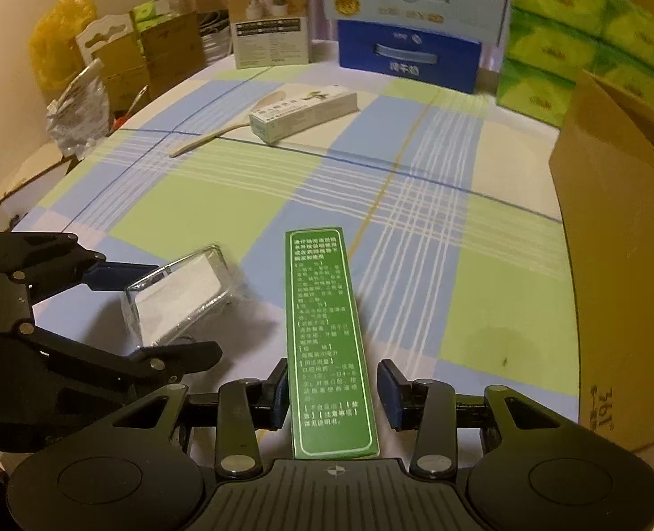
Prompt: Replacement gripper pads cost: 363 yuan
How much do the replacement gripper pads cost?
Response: The replacement gripper pads cost 363 yuan.

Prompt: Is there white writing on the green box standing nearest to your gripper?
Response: Yes, there is.

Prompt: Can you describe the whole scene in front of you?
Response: A table with a checked cloth in blue, green and white holds a green box with white printed text, a clear-wrapped white item, a small white box and a wooden spoon-like utensil. Black gripper parts show along the bottom and left, and a large cardboard box stands on the right. More boxes, including green and blue ones, are at the far side of the table.

Prompt: Does point column 348, row 337 or point column 396, row 149 sit farther from the camera?
Response: point column 396, row 149

Prompt: Tell which is farther away: the block at pixel column 180, row 295 or point column 239, row 329.
Response: point column 239, row 329

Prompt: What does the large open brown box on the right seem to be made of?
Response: It seems to be made of cardboard.

